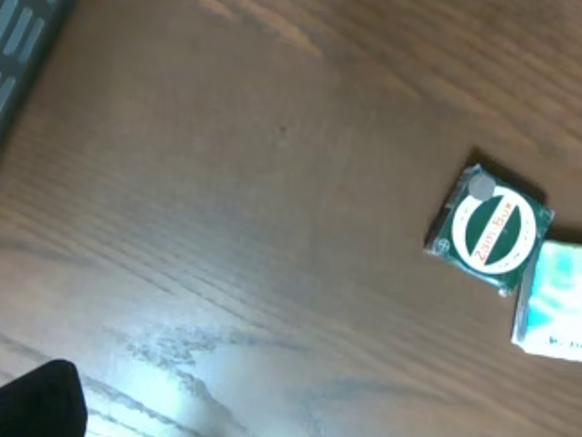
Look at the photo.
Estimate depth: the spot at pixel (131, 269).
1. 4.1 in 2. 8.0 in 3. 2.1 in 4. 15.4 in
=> 4
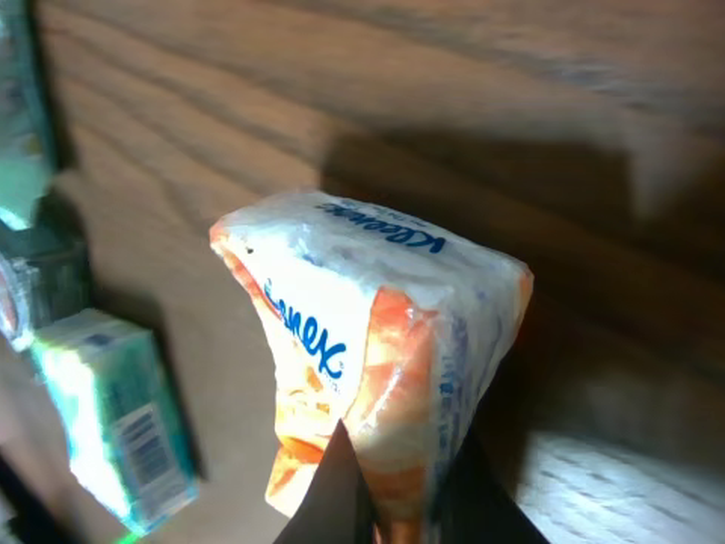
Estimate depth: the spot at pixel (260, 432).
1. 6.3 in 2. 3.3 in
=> 1
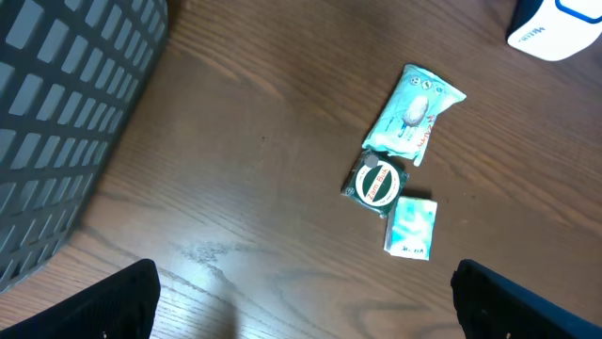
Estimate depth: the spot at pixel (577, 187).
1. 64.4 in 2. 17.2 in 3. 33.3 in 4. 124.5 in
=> 2
